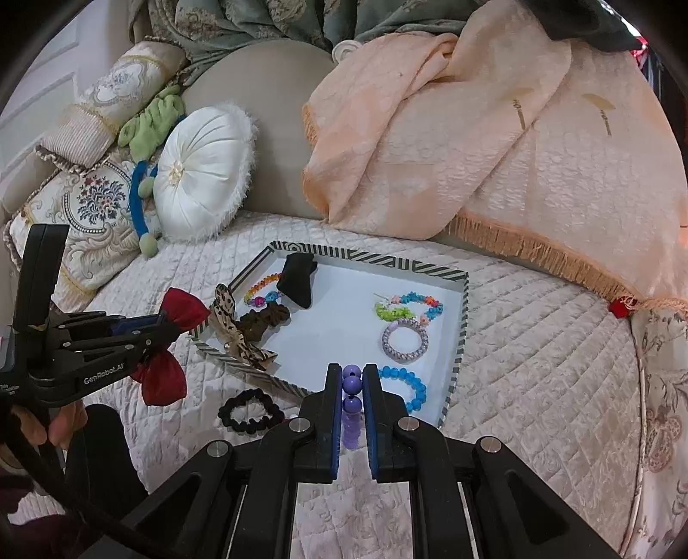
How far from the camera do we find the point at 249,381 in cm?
29.9

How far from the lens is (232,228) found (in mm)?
606

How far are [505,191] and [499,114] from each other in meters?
0.13

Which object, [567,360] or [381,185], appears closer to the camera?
[567,360]

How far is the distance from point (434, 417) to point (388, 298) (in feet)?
0.58

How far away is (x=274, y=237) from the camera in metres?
0.54

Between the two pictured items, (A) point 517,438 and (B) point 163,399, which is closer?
(B) point 163,399

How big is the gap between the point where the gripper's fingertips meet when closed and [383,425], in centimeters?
5.4

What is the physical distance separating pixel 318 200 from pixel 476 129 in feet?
1.11

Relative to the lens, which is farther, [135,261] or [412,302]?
[135,261]

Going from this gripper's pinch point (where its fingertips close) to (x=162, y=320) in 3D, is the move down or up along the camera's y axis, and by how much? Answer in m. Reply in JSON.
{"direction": "up", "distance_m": 0.023}

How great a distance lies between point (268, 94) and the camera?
463mm

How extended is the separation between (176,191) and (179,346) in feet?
1.43

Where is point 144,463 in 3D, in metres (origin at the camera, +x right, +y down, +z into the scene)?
(-0.254, 0.200, 0.215)

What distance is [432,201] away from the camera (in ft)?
1.29

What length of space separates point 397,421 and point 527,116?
438 mm

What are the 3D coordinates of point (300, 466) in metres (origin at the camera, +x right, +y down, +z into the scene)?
(-0.012, 0.043, 0.061)

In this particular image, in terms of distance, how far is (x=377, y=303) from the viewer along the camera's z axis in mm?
358

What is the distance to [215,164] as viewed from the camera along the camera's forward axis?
1.581 ft

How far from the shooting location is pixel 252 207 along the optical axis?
685mm

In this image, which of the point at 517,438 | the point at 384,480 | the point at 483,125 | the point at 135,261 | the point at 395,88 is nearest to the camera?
the point at 384,480

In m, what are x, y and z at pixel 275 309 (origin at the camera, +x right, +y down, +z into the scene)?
(-0.096, 0.006, 0.353)

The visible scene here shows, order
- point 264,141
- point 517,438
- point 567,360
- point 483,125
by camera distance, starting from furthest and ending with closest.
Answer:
point 264,141, point 483,125, point 567,360, point 517,438

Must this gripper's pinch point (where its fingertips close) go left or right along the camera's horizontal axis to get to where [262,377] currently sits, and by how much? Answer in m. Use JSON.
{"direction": "left", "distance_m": 0.095}

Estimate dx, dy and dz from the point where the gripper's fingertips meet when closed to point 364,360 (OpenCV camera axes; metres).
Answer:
(0.021, 0.028, 0.173)

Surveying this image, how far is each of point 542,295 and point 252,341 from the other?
1.453 feet

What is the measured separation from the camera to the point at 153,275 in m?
0.51
